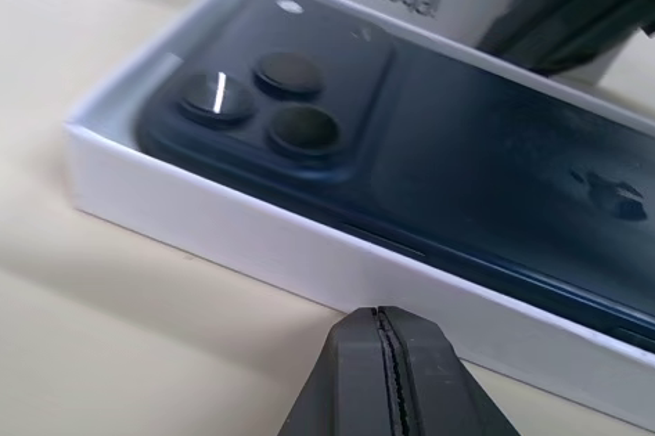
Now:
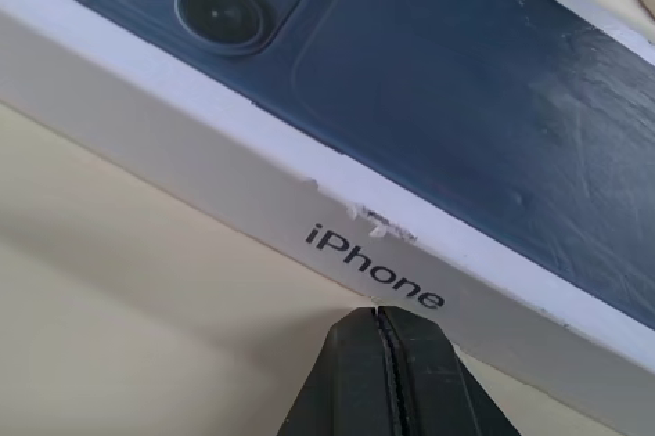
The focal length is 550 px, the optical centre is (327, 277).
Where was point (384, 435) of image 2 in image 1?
on the gripper
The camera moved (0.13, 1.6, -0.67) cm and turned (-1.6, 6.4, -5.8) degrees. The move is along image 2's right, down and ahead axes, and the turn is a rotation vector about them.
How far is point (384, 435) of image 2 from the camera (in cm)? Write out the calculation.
Match in image 1: it moves with the camera, so can't triangulate
Depth by eye ≈ 6.3 cm
